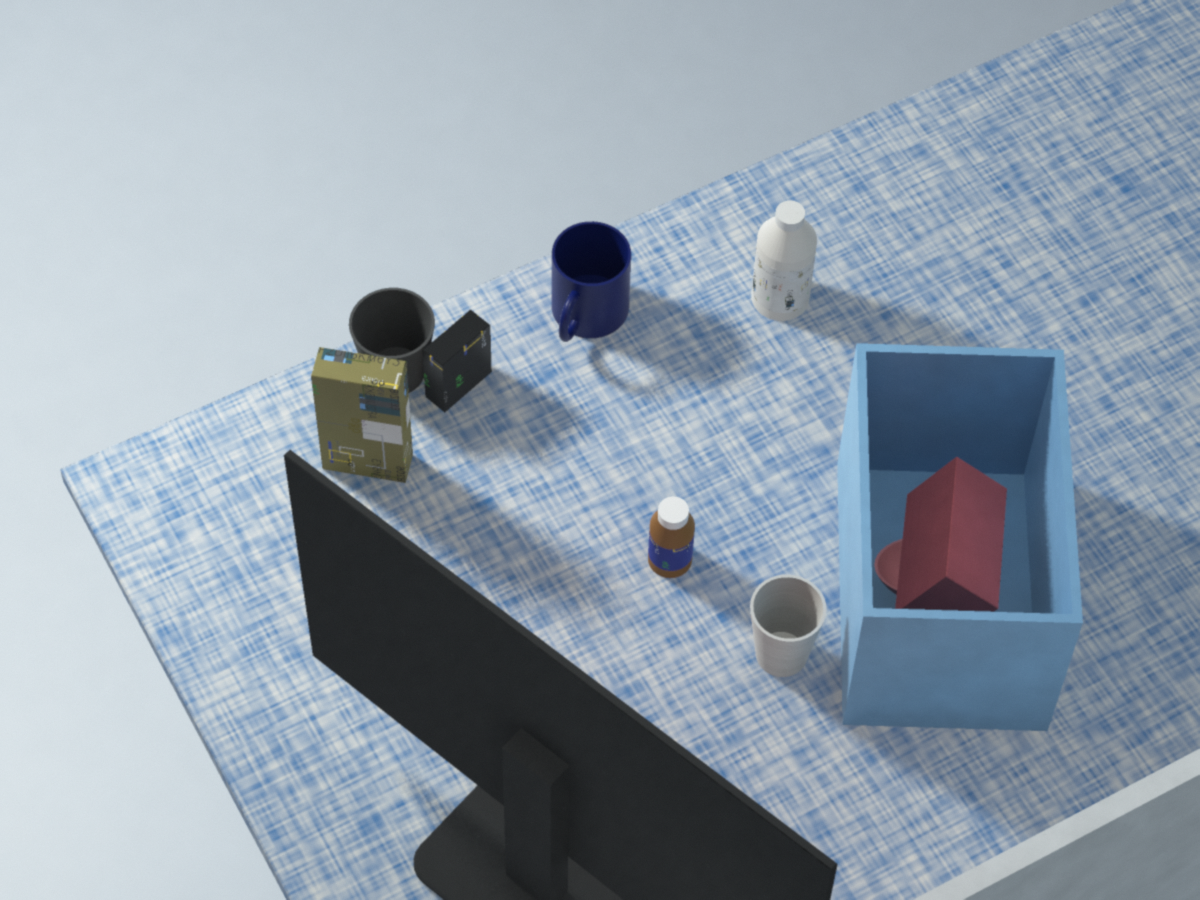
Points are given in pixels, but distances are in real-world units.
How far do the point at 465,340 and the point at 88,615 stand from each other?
1.195 metres

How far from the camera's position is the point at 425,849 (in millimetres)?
2755

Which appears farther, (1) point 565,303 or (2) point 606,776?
(1) point 565,303

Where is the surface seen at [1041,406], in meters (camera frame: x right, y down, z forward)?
(0.437, -0.043, 2.884)

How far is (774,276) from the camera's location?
9.937ft

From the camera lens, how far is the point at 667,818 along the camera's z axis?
2.438 meters

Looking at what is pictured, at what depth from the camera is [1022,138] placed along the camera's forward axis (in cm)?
322.8

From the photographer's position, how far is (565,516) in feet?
9.718

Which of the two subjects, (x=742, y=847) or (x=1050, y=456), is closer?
(x=742, y=847)

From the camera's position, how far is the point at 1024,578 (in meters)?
2.929

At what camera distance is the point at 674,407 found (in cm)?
303.4

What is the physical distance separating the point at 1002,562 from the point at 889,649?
0.909ft

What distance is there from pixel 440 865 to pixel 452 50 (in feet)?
6.645

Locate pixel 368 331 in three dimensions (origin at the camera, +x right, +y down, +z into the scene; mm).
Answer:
(-240, -123, 3026)

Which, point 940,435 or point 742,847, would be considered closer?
point 742,847

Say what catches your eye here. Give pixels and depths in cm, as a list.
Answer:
- bottle (671,538): 286.5 cm
- box (457,360): 297.0 cm

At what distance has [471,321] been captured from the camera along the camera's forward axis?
2980mm

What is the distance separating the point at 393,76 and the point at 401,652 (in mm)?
2020
